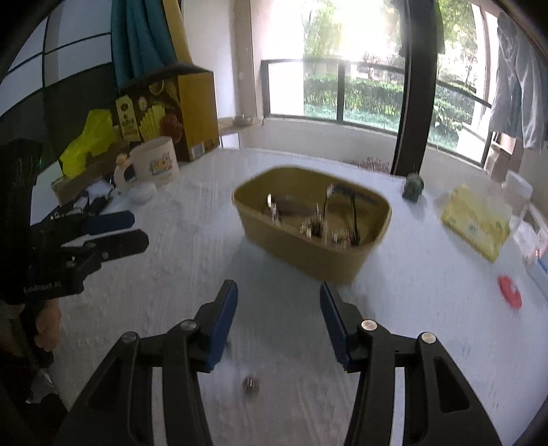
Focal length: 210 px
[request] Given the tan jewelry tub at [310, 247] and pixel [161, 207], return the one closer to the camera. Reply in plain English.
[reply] Should be the tan jewelry tub at [310, 247].
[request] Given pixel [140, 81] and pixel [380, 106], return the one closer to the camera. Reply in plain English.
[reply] Should be pixel [140, 81].
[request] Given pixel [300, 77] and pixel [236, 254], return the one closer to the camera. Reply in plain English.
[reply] Should be pixel [236, 254].
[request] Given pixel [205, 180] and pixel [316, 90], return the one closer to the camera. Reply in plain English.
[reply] Should be pixel [205, 180].
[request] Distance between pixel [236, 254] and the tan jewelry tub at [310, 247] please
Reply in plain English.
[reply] Approximately 96 mm.
